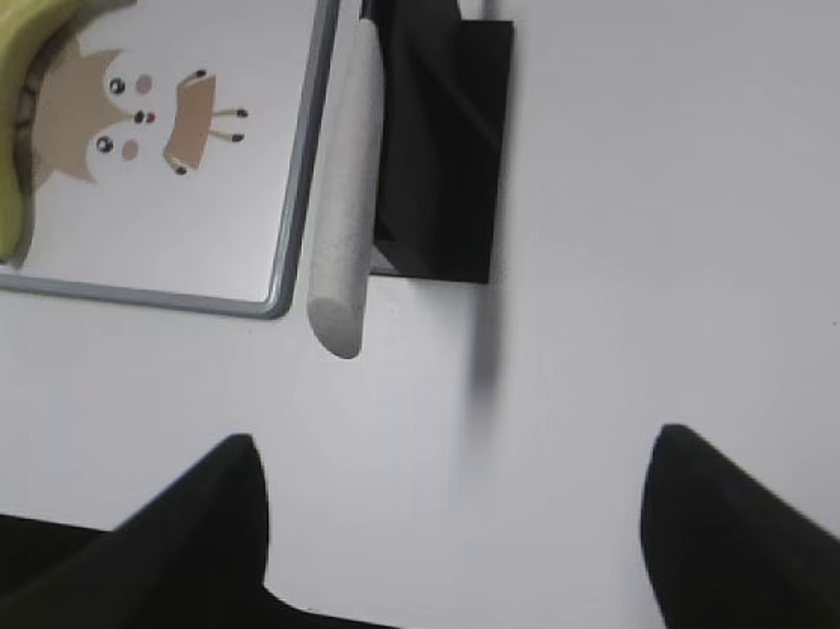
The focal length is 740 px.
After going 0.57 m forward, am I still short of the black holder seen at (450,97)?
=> No.
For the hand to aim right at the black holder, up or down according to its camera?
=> up
